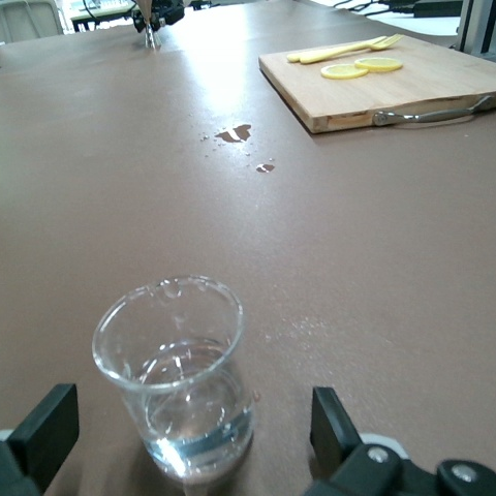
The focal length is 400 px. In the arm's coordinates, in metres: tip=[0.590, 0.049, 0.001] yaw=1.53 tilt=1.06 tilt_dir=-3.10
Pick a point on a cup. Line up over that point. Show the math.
Cup: at (165, 341)
Spot straight below the gripper: (198, 395)
Error right in the picture: about -0.013 m
Error up in the picture: about 0.018 m
Picture right, in the arm's axes = (cos(yaw), sin(yaw)) = (cos(1.53), sin(1.53)) = (0.041, 0.999)
Picture up, in the arm's axes = (-sin(yaw), cos(yaw)) = (-0.999, 0.041)
Move = error right * picture right + error up * picture up = -0.013 * (0.041, 0.999) + 0.018 * (-0.999, 0.041) = (-0.019, -0.012) m
Target = tip + move = (0.590, 0.049) + (-0.019, -0.012) = (0.571, 0.037) m
Length of the move = sqrt((-0.019)^2 + (-0.012)^2) = 0.022 m
Lined up to begin with (within 0.02 m)? 0.022 >= 0.02, so no
